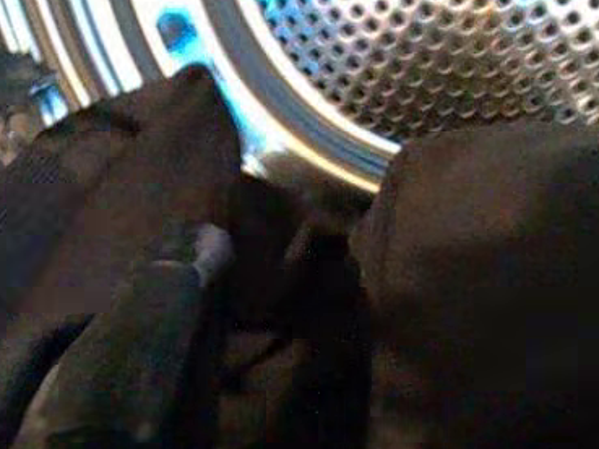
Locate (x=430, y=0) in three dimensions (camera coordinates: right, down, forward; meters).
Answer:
(0.076, -0.130, 0.391)

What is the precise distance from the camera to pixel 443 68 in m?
0.399

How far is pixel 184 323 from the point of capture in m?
0.070

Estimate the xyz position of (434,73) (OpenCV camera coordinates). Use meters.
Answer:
(0.080, -0.090, 0.402)

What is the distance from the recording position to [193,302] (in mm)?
73

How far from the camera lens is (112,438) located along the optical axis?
5.4 cm

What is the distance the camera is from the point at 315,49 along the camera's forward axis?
0.421 m

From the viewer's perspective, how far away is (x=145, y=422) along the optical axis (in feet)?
0.185

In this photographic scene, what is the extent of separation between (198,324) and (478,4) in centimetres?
35.6

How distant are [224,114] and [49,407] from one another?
9.0 centimetres

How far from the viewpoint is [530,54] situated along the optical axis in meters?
0.381

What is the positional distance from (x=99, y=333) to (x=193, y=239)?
28 millimetres

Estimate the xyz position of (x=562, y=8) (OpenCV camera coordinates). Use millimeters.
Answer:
(143, -118, 371)

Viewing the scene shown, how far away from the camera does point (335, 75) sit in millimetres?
421

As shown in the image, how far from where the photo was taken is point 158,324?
0.067m
